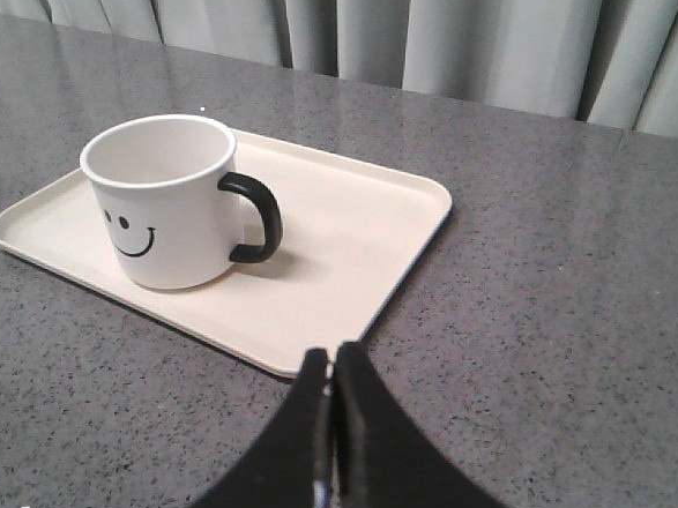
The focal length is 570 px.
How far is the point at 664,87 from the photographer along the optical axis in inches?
20.36

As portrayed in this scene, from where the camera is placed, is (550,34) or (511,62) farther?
(511,62)

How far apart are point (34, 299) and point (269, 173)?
210 millimetres

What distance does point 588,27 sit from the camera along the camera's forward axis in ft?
1.70

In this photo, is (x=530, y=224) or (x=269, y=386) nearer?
(x=269, y=386)

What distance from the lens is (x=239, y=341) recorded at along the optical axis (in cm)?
34.3

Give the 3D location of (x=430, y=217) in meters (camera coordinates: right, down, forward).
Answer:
(0.070, -0.028, 0.440)

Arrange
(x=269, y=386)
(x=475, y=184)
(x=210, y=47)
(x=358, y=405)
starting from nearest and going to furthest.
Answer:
(x=358, y=405) < (x=269, y=386) < (x=475, y=184) < (x=210, y=47)

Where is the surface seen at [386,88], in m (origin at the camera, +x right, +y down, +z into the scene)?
(0.054, -0.190, 0.646)

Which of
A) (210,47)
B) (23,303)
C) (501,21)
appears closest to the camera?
(23,303)

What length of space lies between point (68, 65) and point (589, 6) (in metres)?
0.60

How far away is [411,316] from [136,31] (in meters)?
0.64

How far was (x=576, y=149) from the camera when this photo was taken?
525mm

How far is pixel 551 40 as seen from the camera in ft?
1.75

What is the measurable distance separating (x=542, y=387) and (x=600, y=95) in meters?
0.35

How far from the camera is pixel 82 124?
58.6cm

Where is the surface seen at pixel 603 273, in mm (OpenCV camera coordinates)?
(179, 13, 392)

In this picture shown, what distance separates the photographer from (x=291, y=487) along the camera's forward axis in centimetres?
6.8

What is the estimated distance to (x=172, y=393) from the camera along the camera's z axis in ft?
1.05

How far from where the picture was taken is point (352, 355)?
0.11 metres

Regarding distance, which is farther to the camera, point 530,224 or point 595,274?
point 530,224

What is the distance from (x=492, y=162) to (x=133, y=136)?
0.31m

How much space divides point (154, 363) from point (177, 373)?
0.02 m
